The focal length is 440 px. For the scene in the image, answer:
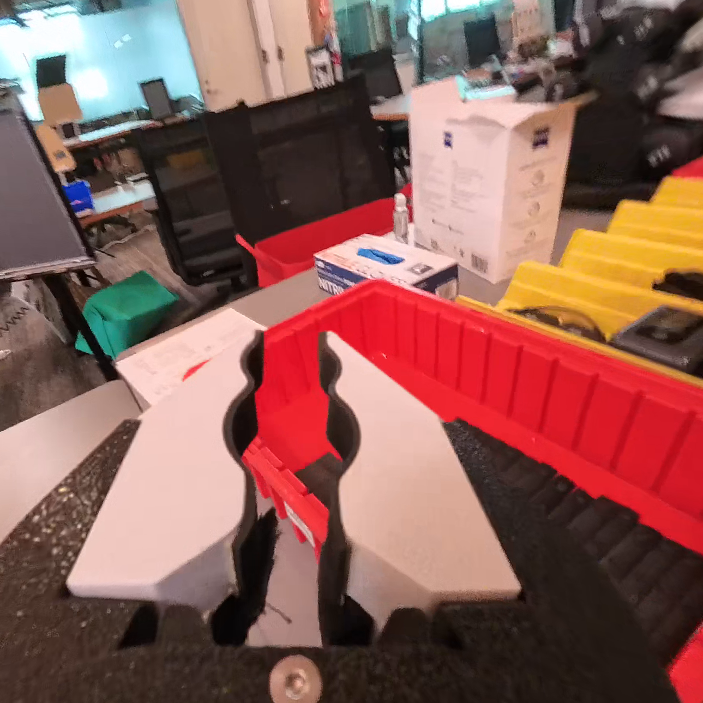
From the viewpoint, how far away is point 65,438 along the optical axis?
575 mm

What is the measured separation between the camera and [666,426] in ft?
1.172

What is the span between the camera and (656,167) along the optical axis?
86.2 centimetres

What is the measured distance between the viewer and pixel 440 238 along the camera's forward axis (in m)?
0.817

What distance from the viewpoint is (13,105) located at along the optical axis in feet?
2.265

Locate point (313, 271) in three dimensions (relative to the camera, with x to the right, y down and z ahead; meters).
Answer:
(-0.084, -0.150, 0.846)

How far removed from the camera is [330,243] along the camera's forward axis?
1207 mm

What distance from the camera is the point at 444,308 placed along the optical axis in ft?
1.593

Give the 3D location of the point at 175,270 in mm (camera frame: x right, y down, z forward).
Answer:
(-839, -372, 1971)

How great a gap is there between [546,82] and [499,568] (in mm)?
1086

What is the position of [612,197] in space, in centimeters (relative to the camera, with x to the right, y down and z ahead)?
(45.0, -27.0, 88.4)

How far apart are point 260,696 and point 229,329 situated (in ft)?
2.260

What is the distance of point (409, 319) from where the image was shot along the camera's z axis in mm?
524

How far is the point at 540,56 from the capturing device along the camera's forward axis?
3.868m
